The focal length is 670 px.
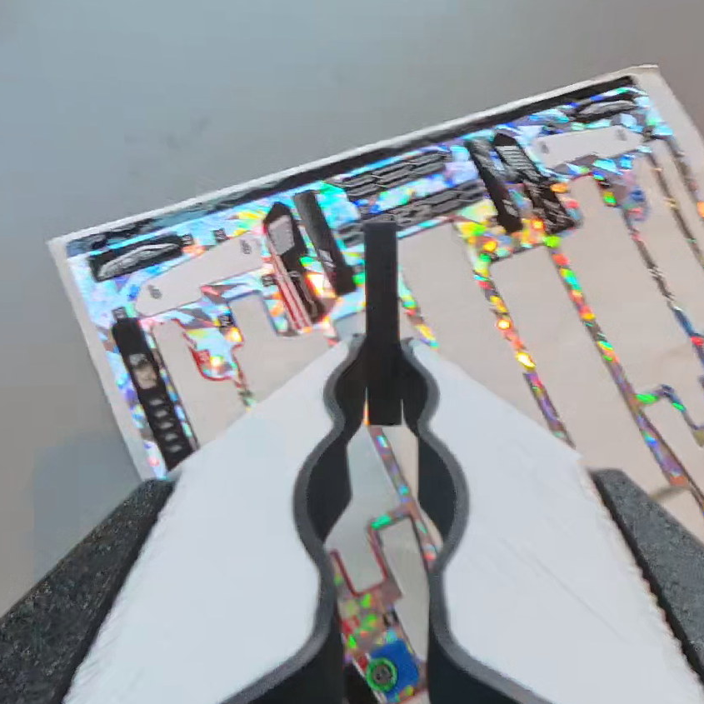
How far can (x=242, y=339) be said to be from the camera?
0.187 meters

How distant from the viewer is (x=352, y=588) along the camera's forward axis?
0.170 metres

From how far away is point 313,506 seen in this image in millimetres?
93

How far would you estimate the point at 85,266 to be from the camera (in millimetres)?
188

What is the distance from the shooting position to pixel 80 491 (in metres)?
0.170

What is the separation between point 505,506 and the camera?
0.288ft
